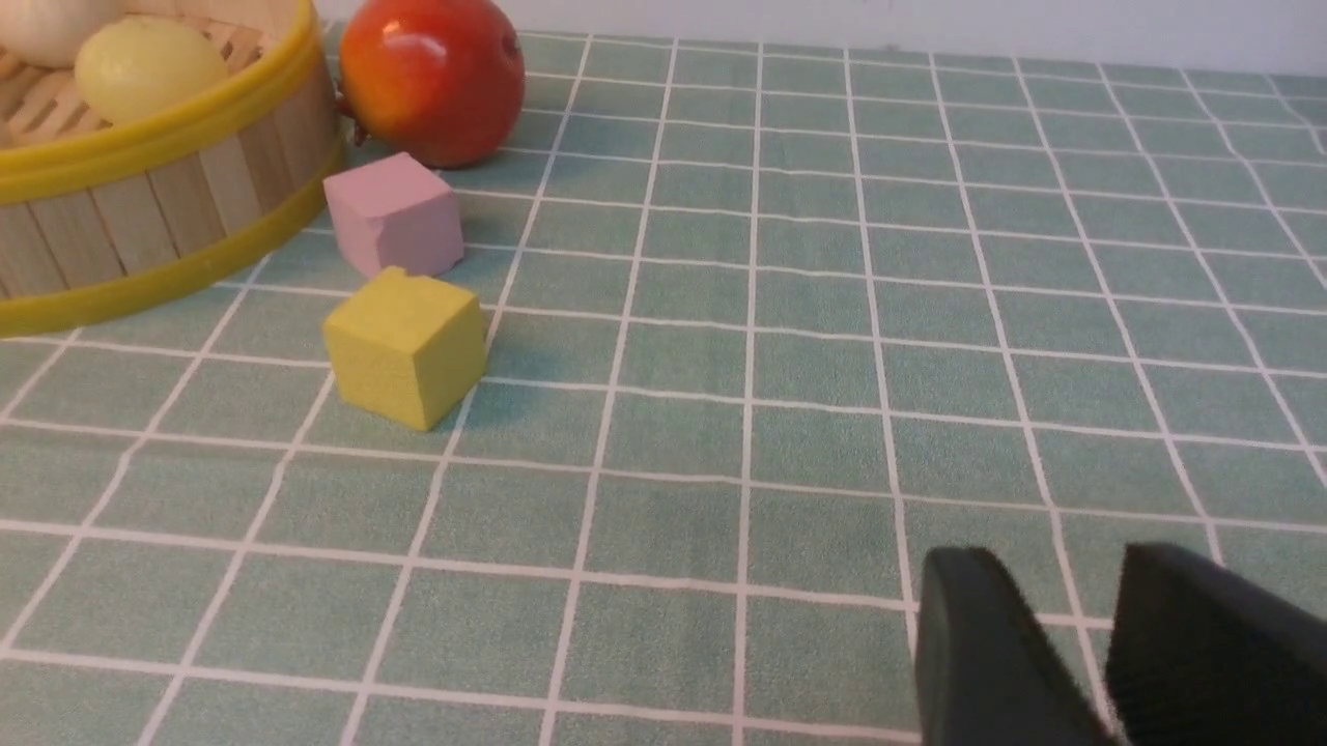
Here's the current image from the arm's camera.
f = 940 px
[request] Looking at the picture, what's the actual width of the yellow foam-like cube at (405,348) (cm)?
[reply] It's about 5.3 centimeters across.
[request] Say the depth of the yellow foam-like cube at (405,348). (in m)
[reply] 0.288 meters.
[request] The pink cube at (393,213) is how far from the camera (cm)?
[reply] Its depth is about 34.3 centimeters.
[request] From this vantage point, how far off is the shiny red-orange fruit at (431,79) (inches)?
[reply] Roughly 15.0 inches from the viewpoint.
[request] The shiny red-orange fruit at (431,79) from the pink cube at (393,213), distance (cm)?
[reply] roughly 7.3 centimeters
